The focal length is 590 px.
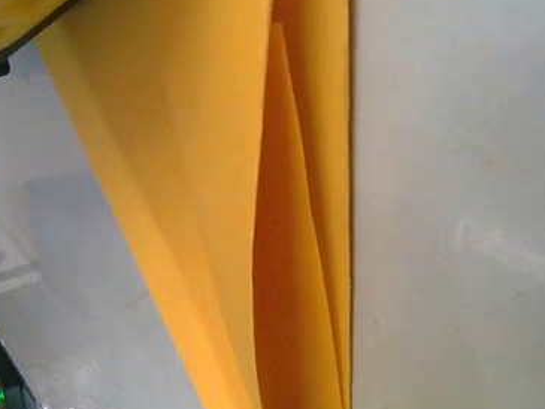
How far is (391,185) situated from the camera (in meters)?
0.065

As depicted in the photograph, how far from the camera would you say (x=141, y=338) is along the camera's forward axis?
140 mm

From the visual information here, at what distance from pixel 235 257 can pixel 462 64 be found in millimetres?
47

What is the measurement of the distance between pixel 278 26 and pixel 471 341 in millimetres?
42

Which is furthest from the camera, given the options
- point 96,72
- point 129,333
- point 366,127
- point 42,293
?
point 42,293

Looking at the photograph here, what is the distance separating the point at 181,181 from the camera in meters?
0.101

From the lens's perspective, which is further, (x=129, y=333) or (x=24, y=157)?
(x=24, y=157)

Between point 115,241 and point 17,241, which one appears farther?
point 17,241

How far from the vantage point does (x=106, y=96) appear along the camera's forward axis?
0.117 metres

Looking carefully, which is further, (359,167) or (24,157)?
(24,157)

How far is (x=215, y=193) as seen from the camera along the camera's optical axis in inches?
3.55

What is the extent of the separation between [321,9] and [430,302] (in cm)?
3.4

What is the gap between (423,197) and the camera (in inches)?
2.42

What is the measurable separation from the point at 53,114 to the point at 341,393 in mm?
109

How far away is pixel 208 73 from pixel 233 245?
0.99 inches

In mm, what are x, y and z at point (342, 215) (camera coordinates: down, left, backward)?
(1, -8, -71)

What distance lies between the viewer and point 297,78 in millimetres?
71

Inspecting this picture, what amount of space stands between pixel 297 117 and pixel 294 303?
26 millimetres

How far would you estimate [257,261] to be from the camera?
0.085m

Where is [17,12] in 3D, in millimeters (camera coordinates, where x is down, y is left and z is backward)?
(-28, 38, -89)

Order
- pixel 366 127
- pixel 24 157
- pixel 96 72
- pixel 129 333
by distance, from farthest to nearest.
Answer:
pixel 24 157 > pixel 129 333 > pixel 96 72 > pixel 366 127

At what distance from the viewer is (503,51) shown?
0.051m

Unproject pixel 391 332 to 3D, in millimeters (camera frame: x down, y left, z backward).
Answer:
(15, -14, -70)
